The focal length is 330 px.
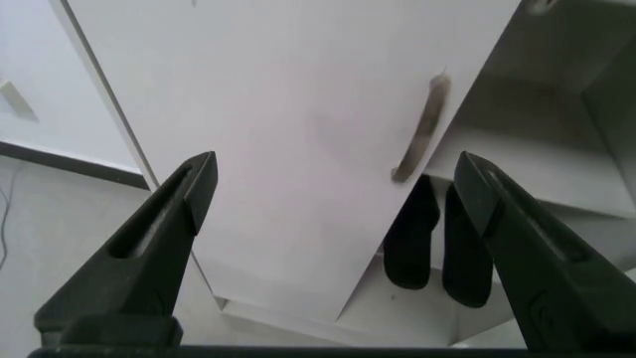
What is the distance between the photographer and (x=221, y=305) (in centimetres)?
69.2

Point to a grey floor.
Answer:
(60,229)

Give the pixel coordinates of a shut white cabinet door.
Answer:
[288, 118]

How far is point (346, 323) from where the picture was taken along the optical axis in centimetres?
58.9

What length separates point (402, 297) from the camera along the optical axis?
613mm

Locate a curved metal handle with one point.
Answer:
[420,131]

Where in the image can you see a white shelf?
(542, 149)

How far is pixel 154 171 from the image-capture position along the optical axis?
0.371 m

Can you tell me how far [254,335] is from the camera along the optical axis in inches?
27.01
